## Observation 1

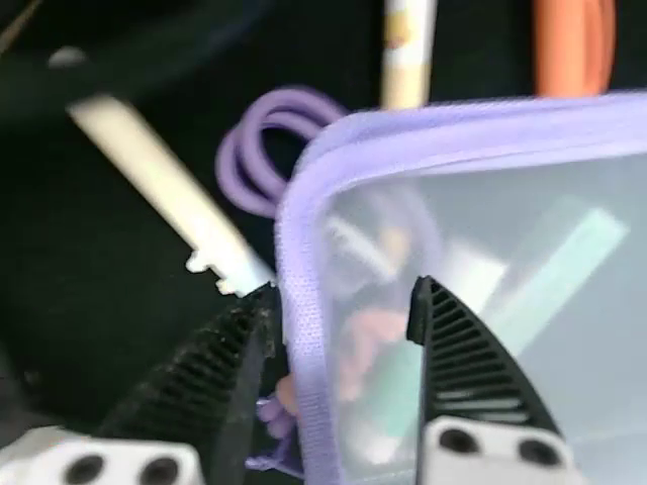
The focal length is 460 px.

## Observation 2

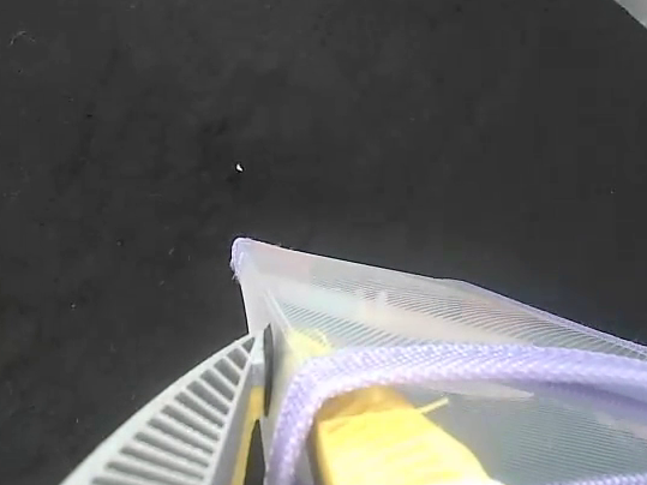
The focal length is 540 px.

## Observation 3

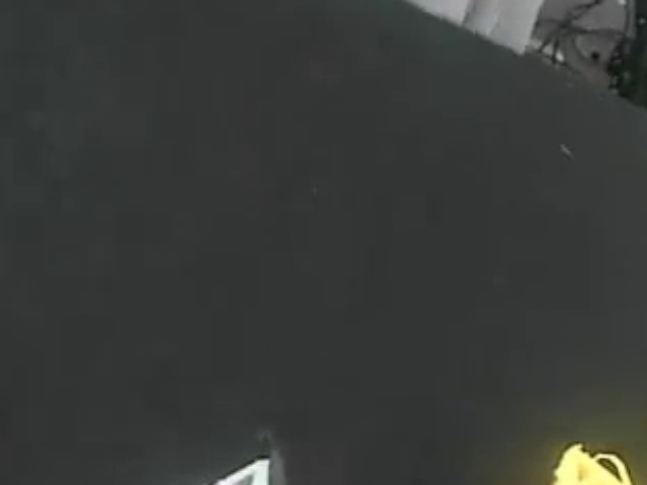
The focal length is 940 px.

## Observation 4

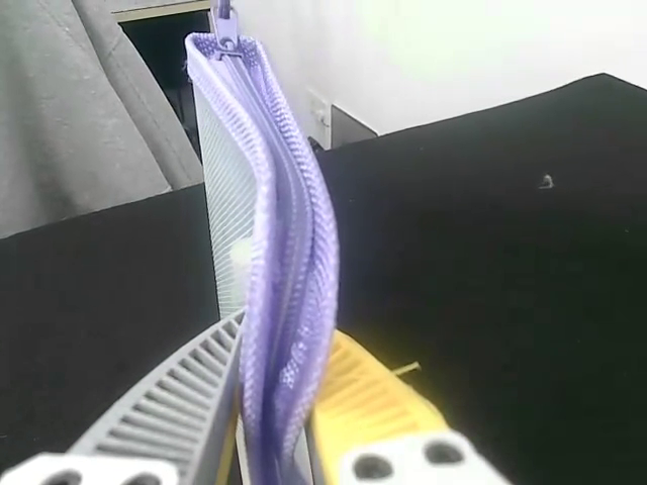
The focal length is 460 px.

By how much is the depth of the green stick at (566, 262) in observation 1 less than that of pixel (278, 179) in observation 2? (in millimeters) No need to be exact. 148 mm
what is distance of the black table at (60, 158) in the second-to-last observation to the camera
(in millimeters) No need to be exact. 338 mm
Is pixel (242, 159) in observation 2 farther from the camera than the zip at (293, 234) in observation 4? yep
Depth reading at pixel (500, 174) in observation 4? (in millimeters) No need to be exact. 438 mm
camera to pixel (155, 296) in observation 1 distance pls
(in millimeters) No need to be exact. 154 mm
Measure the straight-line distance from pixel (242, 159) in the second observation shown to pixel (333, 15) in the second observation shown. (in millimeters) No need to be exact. 102 mm
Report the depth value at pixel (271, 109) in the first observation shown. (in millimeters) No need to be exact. 132 mm
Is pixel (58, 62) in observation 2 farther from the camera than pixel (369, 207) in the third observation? nope
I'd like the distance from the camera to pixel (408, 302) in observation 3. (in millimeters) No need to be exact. 350 mm
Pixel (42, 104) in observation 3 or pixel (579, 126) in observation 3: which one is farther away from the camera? pixel (579, 126) in observation 3
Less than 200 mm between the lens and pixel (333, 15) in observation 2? nope
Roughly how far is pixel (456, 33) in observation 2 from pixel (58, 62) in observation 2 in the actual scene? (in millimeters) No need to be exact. 227 mm
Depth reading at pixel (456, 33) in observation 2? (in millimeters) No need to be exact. 332 mm
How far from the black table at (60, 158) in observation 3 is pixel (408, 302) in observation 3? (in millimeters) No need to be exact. 133 mm
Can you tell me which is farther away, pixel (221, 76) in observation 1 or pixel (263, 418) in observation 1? pixel (263, 418) in observation 1
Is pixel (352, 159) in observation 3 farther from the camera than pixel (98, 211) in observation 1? yep
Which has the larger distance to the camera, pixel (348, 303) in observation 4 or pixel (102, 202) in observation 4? pixel (102, 202) in observation 4
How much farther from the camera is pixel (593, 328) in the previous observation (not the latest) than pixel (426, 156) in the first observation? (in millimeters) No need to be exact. 230 mm
